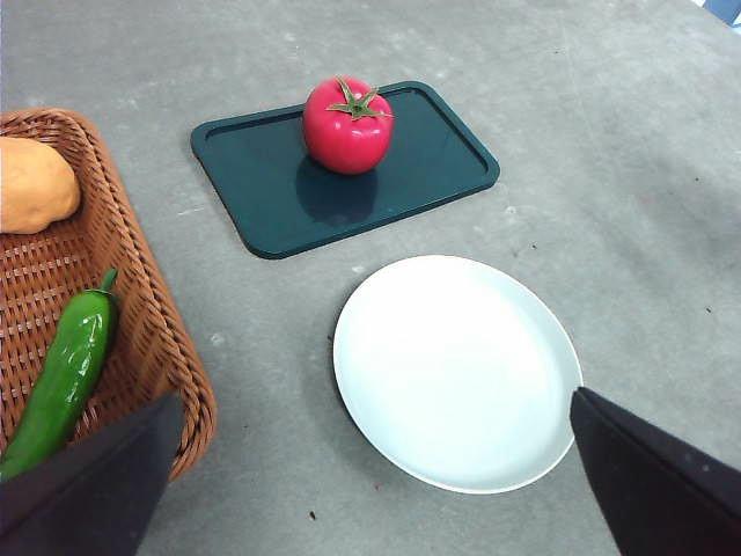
### Looking at the picture, are the fingertips to the right or to the left of the plate at x=459, y=373?
Left

### To bring the plate at x=459, y=373 to the wicker basket at x=50, y=265, should the robot move it toward the left or the right side of the image?
Left

### To line up sideways with the green pepper at x=86, y=329, should the gripper move to the left or to the right?
Left

### Which way in the image, up or down, should the robot move the plate at x=459, y=373 to put it at the wicker basket at x=50, y=265?
Up

